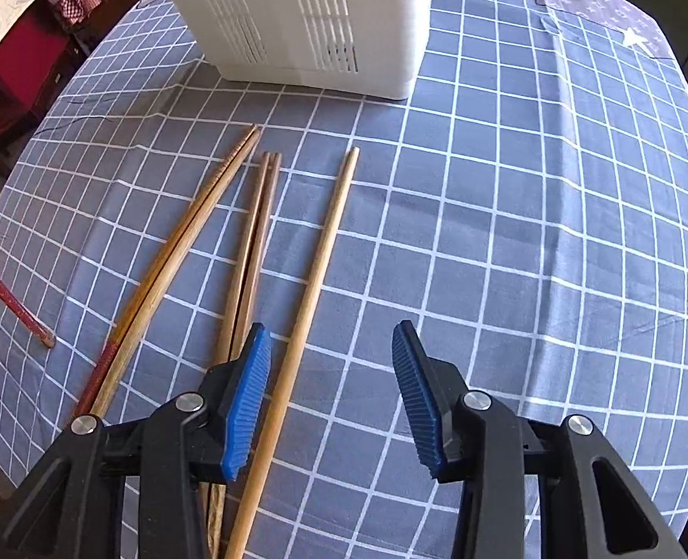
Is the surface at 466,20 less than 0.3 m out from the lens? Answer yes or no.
yes

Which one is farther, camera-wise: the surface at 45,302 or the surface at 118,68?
the surface at 118,68

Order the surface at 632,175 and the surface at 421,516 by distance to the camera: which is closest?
The surface at 421,516 is nearer.

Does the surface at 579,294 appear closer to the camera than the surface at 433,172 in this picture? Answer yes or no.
yes

